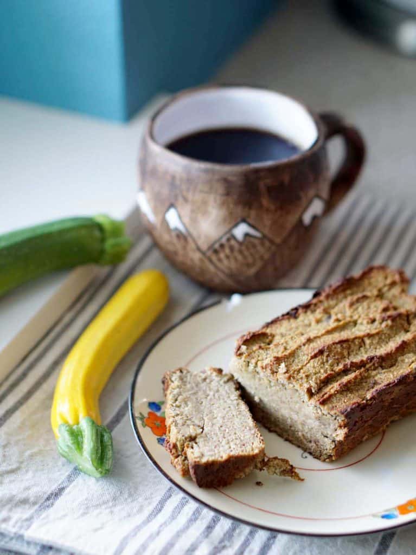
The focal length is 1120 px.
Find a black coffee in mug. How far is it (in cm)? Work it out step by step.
Location: (234, 146)
Edge pixels: (167, 144), (299, 149)
Size in pixels = sqrt((299 - 167)^2 + (149 - 144)^2) = 132 px
True size ≈ 7.2 cm
Depth = focal length * true size / size in pixels = 1120 * 7.2 / 132 = 61.1 cm
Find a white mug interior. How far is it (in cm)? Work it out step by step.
Location: (235, 115)
Edge pixels: (158, 113), (311, 116)
Size in pixels = sqrt((311 - 158)^2 + (116 - 113)^2) = 153 px
True size ≈ 8.3 cm
Depth = focal length * true size / size in pixels = 1120 * 8.3 / 153 = 60.8 cm
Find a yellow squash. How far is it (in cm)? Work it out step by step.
Location: (100, 368)
Edge pixels: (65, 458), (147, 270)
Size in pixels = sqrt((147 - 65)^2 + (458 - 270)^2) = 205 px
True size ≈ 9.9 cm
Depth = focal length * true size / size in pixels = 1120 * 9.9 / 205 = 54.1 cm
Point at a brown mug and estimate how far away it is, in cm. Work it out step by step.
Location: (240, 195)
Edge pixels: (151, 231), (357, 131)
Size in pixels = sqrt((357 - 151)^2 + (231 - 131)^2) = 229 px
True size ≈ 11.8 cm
Depth = focal length * true size / size in pixels = 1120 * 11.8 / 229 = 57.7 cm
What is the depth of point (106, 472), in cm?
50.0
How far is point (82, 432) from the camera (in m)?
0.505
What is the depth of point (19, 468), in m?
0.506
